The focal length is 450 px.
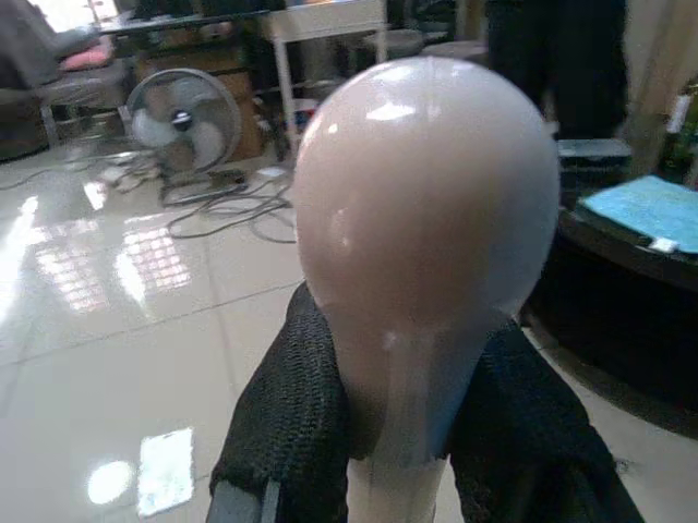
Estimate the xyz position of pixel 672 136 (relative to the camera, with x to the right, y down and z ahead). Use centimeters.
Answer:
(65.8, -26.5, 92.3)

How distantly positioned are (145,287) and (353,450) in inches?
57.51

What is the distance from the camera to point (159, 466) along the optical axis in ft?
2.935

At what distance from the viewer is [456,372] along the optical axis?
5.9cm

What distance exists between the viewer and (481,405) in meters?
0.070

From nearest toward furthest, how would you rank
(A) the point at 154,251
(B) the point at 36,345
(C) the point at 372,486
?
(C) the point at 372,486 → (B) the point at 36,345 → (A) the point at 154,251

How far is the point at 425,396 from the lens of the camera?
6.1 centimetres

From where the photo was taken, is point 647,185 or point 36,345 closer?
point 647,185

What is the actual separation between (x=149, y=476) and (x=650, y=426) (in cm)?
99.1

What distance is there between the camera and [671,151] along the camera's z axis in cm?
92.8

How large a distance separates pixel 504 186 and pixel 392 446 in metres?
0.043

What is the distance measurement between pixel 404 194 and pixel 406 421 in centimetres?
3.3

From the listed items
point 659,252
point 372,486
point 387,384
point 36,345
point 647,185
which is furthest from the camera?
point 36,345

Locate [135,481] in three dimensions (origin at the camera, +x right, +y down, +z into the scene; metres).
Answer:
(-0.426, 0.424, 0.874)

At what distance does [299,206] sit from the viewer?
0.061 metres

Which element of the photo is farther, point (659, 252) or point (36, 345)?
point (36, 345)

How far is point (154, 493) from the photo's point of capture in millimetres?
854

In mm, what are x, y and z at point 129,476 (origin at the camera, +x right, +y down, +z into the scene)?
(-443, 419, 883)

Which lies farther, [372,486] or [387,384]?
[372,486]

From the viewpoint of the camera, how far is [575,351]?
94.7 cm

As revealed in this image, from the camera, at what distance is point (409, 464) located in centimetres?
7.6

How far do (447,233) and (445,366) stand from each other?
0.018 meters
